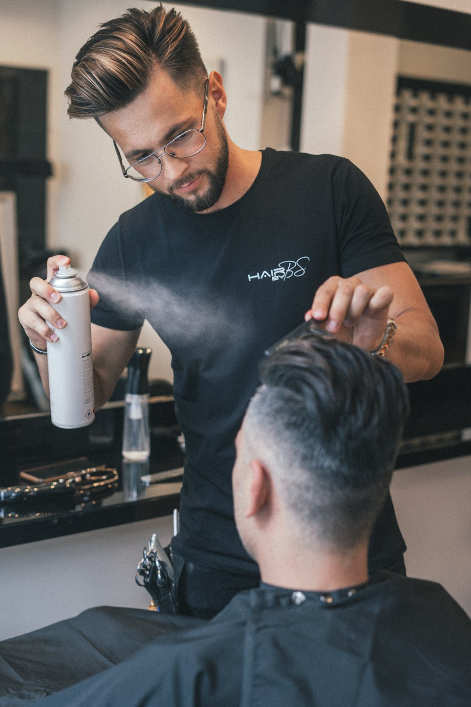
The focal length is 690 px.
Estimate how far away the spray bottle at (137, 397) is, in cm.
194.8
